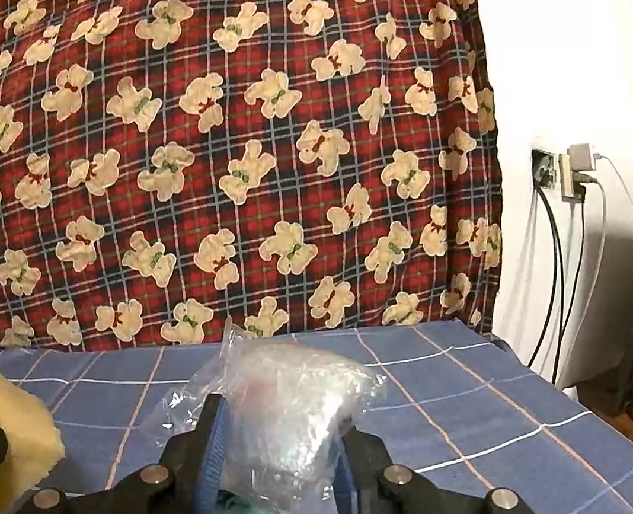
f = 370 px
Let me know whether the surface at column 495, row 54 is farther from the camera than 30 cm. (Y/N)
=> Y
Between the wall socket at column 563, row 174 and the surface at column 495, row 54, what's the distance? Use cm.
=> 26.1 cm
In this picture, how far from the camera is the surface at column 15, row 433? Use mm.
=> 98 mm
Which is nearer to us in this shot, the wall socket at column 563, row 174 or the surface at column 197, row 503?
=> the surface at column 197, row 503
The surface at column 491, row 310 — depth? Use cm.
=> 55.3 cm
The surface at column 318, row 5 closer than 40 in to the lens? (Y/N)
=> Y
